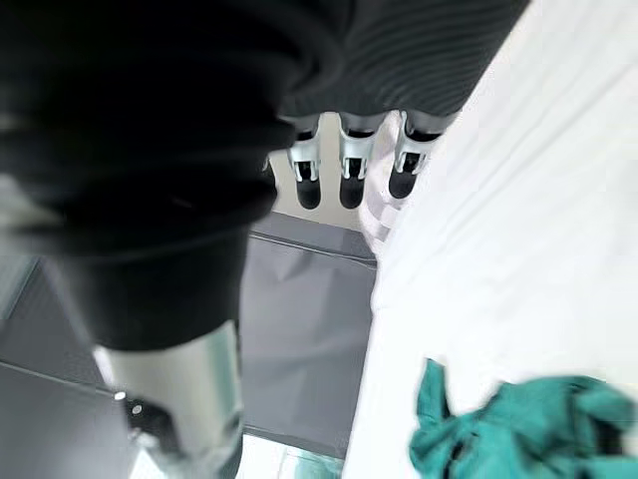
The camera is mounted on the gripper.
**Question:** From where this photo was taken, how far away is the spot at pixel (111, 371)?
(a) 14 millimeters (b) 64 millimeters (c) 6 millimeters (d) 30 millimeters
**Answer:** b

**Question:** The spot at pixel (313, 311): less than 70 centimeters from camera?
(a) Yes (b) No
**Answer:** b

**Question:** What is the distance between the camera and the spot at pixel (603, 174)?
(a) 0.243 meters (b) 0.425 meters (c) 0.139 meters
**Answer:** a

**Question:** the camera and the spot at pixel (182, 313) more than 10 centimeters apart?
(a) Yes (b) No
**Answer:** b

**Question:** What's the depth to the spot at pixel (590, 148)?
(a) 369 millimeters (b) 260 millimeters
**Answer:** b

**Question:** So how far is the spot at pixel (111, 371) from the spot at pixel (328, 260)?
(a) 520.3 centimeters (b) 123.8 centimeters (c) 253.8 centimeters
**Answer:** b

